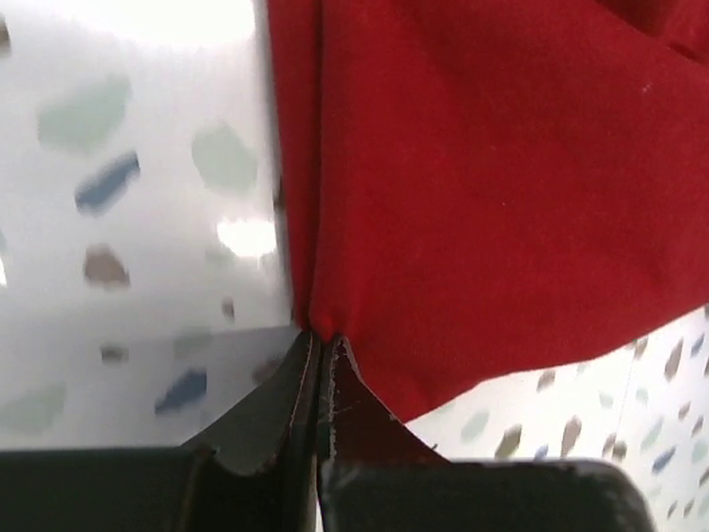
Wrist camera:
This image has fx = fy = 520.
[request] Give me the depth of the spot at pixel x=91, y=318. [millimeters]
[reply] Roughly 122 millimeters
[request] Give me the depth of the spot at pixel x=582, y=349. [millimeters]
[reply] Roughly 203 millimeters
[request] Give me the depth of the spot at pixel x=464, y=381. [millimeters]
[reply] Roughly 179 millimeters
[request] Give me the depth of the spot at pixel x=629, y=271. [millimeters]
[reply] Roughly 201 millimeters
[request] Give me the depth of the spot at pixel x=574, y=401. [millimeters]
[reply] Roughly 227 millimeters
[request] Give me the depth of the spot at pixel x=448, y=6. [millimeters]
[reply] Roughly 131 millimeters
